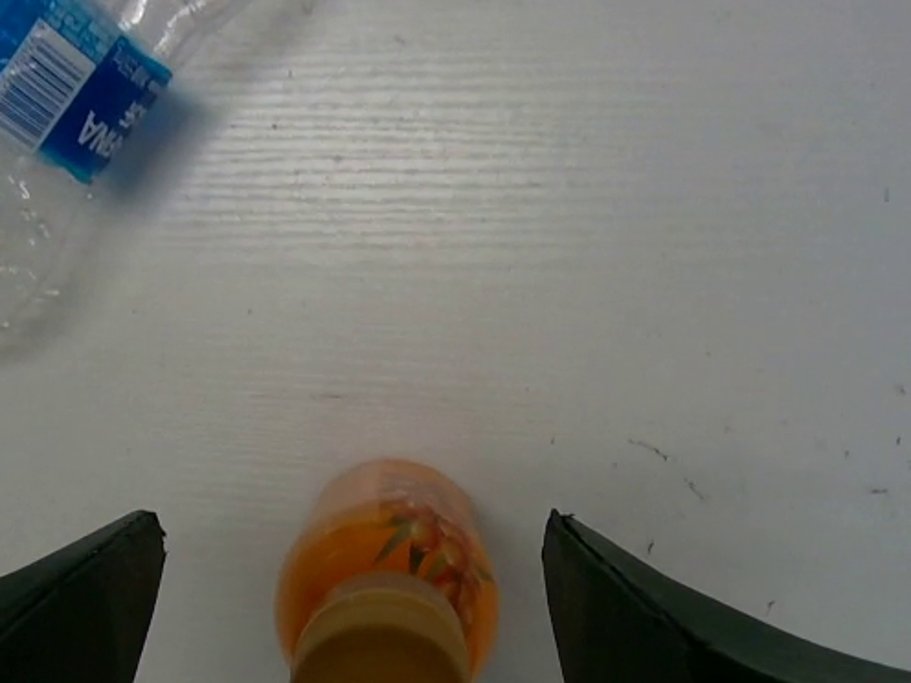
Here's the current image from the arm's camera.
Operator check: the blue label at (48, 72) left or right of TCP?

Left

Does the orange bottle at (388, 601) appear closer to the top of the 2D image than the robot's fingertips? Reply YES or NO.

NO

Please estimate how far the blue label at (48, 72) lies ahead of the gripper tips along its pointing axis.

Around 0.116 metres

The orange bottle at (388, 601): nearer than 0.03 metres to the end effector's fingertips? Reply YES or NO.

YES

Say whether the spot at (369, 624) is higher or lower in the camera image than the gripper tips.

Lower

